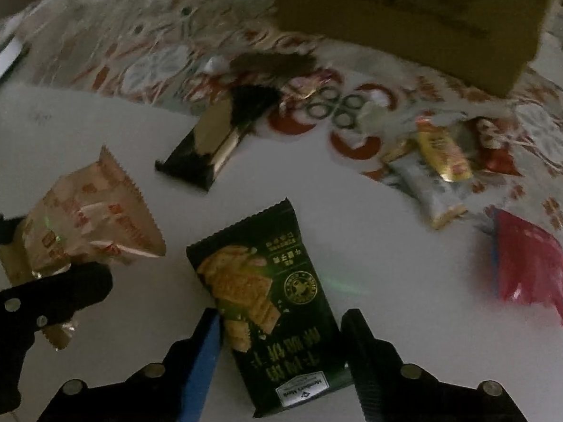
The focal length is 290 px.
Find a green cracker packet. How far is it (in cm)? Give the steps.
Location: (282, 330)
Opposite edges: (225, 330), (322, 290)
Apparent size = sqrt((322 - 225)^2 + (330 - 290)^2) = 105 px
Physical size: about 4.3 cm
Distance from the camera = focal length * physical size / apparent size = 290 * 4.3 / 105 = 11.9 cm
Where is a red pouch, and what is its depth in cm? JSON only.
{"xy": [530, 259], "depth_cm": 11.4}
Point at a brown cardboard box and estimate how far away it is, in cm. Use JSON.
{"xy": [466, 17], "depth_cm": 14.1}
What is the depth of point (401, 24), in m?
0.179
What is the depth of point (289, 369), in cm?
10.8
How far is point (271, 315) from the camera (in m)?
0.114
